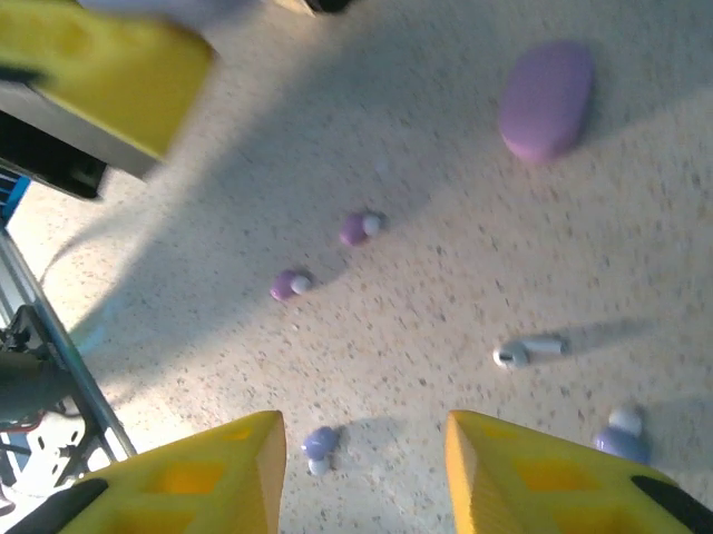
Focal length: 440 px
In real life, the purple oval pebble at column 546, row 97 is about 0.061 m long.
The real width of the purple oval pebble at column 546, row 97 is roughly 0.041 m.
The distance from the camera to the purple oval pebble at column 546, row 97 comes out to 0.213 m.
